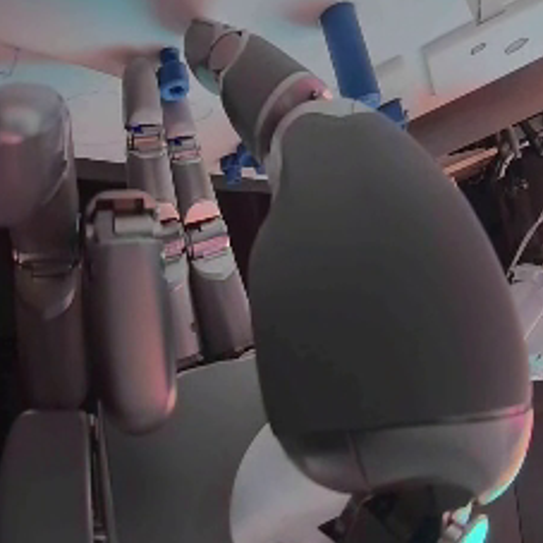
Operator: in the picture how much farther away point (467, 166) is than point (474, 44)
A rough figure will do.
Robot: 1.37 m.
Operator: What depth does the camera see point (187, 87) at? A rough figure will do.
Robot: 0.12 m.
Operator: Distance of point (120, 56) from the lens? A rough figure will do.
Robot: 0.12 m.
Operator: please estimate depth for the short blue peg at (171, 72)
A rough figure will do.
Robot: 0.11 m.
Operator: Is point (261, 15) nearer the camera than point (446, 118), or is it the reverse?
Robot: Point (261, 15).
